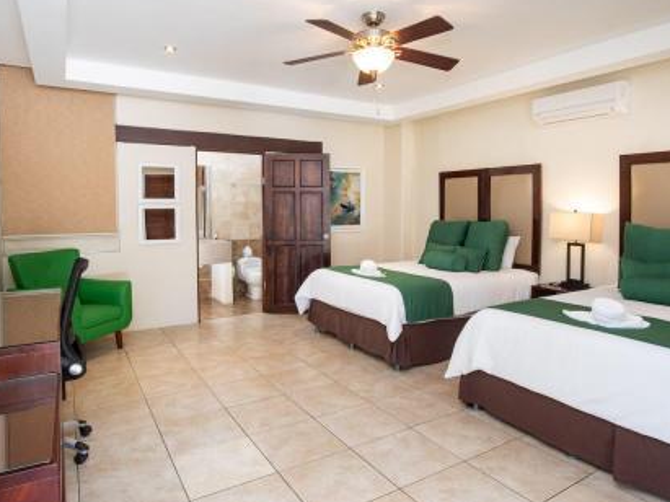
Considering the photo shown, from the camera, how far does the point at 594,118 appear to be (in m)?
4.32

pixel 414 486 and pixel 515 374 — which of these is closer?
pixel 414 486

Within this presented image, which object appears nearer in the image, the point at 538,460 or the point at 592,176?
the point at 538,460

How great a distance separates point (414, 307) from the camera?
3.89 meters

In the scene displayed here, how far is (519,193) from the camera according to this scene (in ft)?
16.6

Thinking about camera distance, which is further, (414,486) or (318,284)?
(318,284)

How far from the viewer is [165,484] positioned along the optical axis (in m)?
2.40

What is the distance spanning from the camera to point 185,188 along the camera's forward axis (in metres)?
5.20

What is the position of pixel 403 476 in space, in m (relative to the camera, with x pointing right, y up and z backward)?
(0.36, -1.17, -2.44)

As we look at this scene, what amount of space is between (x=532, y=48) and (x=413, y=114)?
81.6 inches

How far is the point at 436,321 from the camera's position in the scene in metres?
4.10

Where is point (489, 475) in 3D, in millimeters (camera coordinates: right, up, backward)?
(818, -1177, -2453)

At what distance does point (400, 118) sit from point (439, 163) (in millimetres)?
814

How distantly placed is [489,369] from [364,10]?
2.59m

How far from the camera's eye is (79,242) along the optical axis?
4692 millimetres

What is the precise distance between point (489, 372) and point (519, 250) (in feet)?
8.30

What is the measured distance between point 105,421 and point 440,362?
270 cm

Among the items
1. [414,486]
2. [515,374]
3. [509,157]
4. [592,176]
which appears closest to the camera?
[414,486]

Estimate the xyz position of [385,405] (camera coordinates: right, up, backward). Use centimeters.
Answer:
(36, -109, -329)

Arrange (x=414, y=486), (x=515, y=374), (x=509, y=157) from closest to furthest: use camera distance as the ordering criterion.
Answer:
1. (x=414, y=486)
2. (x=515, y=374)
3. (x=509, y=157)

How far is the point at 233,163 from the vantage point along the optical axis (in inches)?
295

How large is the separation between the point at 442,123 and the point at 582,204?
2205 mm

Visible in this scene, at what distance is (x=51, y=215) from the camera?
178 inches
